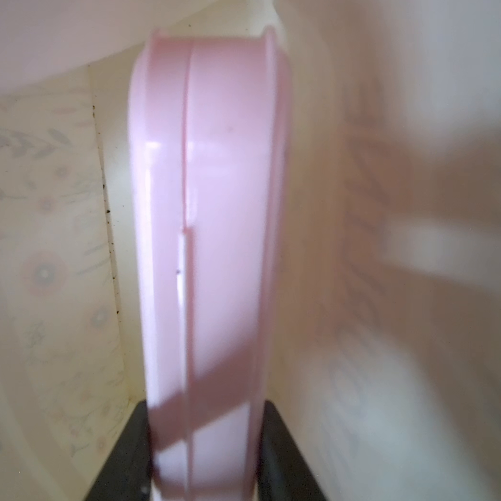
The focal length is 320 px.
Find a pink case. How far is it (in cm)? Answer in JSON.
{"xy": [208, 86], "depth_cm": 6.3}
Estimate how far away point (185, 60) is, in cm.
6.3
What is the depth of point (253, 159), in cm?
6.4
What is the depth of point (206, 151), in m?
0.063
